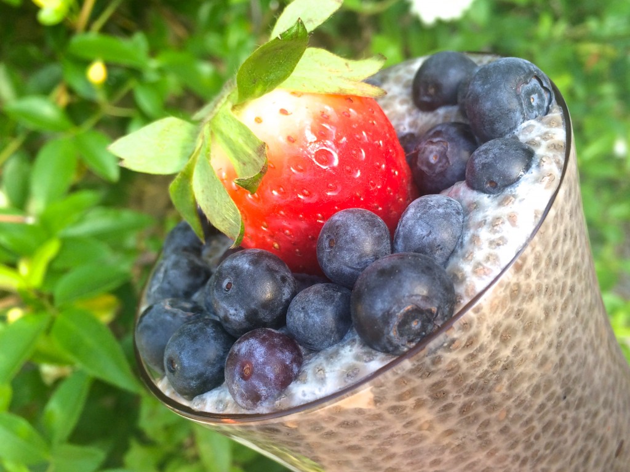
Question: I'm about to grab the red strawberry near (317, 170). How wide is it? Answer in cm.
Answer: Looks like 3.2 cm.

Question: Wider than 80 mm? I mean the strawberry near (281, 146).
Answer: no

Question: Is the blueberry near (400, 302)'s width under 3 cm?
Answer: yes

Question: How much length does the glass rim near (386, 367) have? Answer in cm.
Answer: It measures roughly 6.6 cm.

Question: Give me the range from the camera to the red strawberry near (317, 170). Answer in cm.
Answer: I'd say 13.0 cm.

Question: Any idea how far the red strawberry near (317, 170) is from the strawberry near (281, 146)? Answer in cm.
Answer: Roughly 0.7 cm.

